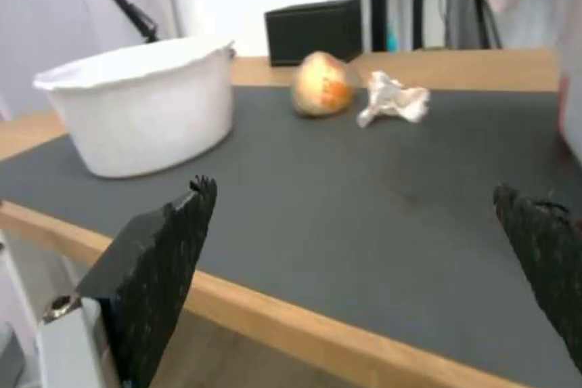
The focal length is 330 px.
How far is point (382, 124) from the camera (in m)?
0.407
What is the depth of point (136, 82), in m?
0.335
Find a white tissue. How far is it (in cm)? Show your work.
Position in the image: (391, 100)
Edges: (368, 98), (423, 116)
Apparent size = sqrt((423 - 368)^2 + (116 - 98)^2) = 58 px
Physical size: about 6.8 cm
Distance = focal length * physical size / apparent size = 330 * 6.8 / 58 = 38.7 cm
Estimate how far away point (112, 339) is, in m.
0.073
